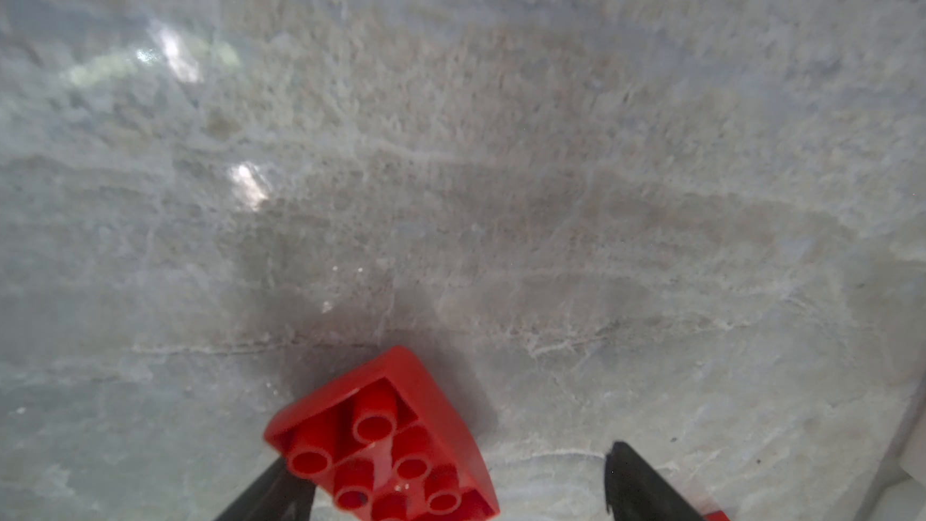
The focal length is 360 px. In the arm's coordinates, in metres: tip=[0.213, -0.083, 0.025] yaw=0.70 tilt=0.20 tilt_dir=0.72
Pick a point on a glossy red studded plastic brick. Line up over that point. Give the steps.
Glossy red studded plastic brick: pixel (382, 460)
Going straight down, the gripper lands at: (456, 464)
Gap right in the picture ≈ -0.018 m
Gap up in the picture ≈ 0.008 m
Picture right, in the arm's axes = (cos(yaw), sin(yaw)) = (cos(0.70), sin(0.70)) = (0.765, 0.644)
Picture up, in the arm's axes = (-sin(yaw), cos(yaw)) = (-0.644, 0.765)
Move = gap right · picture right + gap up · picture up = -0.018 · (0.765, 0.644) + 0.008 · (-0.644, 0.765) = (-0.019, -0.005) m
New position = tip + move = (0.213, -0.083) + (-0.019, -0.005) = (0.194, -0.088) m
Distance to move = √((-0.019)² + (-0.005)²) = 0.01965 m
Lined up before the move (within 0.02 m)? 0.01965 < 0.02, so yes
